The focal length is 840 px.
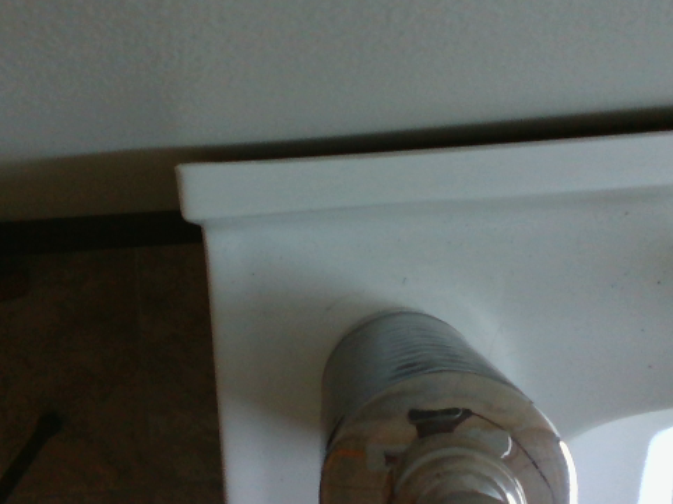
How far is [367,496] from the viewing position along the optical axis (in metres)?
0.22

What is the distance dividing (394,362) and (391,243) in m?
0.10

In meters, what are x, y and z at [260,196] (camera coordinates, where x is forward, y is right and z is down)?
(0.293, -0.026, -0.019)

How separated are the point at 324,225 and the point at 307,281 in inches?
0.94

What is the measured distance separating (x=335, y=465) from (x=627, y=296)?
17.5cm

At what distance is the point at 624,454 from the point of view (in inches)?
14.07

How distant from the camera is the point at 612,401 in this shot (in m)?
0.35

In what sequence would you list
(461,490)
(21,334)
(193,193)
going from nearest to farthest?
(461,490)
(193,193)
(21,334)

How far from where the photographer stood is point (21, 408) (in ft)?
3.93

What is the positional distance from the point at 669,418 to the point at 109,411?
0.97 m

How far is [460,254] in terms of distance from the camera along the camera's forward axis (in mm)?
344

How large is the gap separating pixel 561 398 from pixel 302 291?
115 mm

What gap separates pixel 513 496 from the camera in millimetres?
196

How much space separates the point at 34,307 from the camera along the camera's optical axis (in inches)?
46.72

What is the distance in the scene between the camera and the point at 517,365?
35.0 cm

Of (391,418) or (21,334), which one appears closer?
(391,418)

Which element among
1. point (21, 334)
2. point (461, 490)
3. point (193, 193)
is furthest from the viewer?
point (21, 334)

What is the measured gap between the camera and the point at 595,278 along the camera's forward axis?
1.139ft

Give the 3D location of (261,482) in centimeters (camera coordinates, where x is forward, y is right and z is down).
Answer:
(34.9, -3.0, 9.4)

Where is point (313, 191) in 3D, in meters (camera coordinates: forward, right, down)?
(0.293, -0.008, -0.021)

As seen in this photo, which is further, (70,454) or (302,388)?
(70,454)

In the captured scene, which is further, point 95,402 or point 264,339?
point 95,402

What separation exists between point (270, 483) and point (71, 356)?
911 mm
